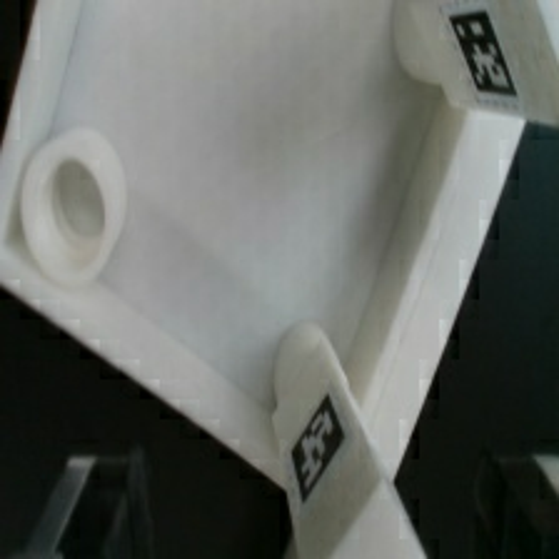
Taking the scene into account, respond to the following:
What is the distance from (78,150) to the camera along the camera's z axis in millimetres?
156

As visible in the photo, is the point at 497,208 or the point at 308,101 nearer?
the point at 308,101

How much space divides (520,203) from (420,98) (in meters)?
0.070

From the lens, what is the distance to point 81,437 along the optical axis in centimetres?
19.4

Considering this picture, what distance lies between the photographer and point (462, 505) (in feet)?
0.798

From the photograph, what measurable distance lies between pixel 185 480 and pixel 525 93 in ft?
0.583

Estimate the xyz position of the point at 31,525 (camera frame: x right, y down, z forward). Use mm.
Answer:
(-125, 70, 196)

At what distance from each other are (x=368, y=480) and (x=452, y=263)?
0.091m

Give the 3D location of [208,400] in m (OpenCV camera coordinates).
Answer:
(-0.034, 0.032, 0.178)

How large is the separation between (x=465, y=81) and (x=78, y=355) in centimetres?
18.2

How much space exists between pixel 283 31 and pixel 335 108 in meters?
0.032

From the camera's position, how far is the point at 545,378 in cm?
23.9

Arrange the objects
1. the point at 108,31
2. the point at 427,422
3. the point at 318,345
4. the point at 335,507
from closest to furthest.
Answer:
the point at 335,507
the point at 108,31
the point at 318,345
the point at 427,422

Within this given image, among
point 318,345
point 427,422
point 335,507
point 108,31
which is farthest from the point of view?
point 427,422

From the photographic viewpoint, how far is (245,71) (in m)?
0.179

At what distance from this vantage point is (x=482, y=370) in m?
0.230

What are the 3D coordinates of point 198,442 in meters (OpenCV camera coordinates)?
(-0.044, 0.049, 0.205)

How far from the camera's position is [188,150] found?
7.07 inches

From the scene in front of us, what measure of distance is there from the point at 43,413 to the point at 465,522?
239mm

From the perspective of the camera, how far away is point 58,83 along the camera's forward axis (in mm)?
163

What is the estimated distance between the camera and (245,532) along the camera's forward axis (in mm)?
219

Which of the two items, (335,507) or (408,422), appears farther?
(408,422)

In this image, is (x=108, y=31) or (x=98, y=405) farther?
(x=98, y=405)
